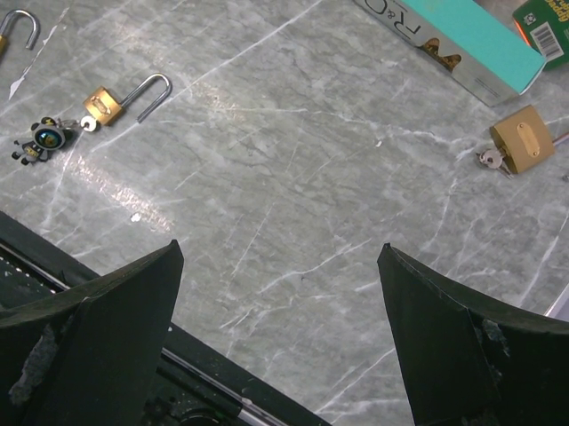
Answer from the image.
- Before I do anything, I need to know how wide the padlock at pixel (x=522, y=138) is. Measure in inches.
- 2.0 in
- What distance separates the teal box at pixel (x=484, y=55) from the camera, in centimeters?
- 31.5 cm
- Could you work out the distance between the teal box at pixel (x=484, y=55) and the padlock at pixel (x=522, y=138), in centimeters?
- 9.8 cm
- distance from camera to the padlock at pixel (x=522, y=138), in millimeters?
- 353 mm
